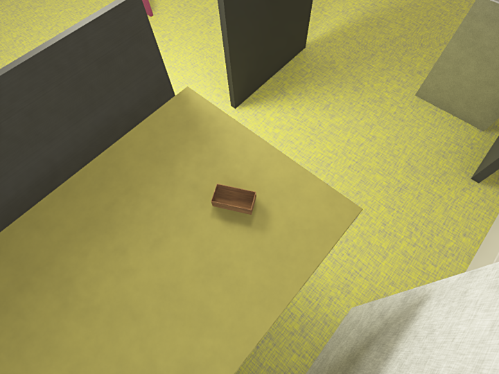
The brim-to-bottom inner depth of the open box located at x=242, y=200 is 2.9cm.
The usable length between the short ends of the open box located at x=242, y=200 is 10.0cm.
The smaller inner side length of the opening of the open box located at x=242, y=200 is 4.8cm.
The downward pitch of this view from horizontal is 63°.
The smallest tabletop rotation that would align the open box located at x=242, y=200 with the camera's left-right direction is 14°.
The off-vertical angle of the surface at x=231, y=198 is 90°.
